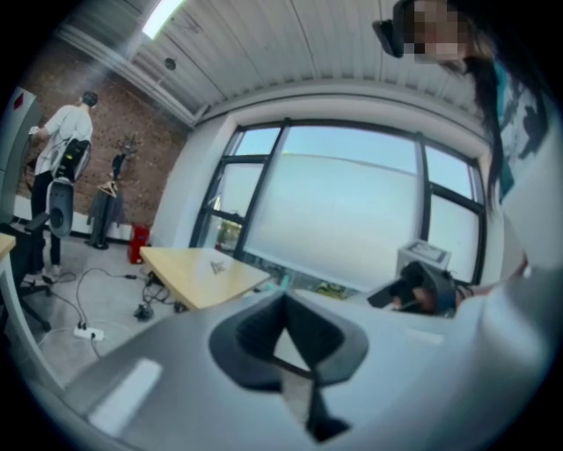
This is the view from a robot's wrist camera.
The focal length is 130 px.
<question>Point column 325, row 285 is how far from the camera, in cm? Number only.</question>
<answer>103.0</answer>
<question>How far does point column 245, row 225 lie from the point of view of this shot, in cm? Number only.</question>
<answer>145.3</answer>
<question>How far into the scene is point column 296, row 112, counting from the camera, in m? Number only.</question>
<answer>1.439</answer>
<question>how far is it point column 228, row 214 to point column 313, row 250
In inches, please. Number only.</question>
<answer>45.3</answer>
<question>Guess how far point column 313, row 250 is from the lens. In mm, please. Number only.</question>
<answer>1268</answer>
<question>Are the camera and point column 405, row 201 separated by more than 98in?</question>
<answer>No.</answer>
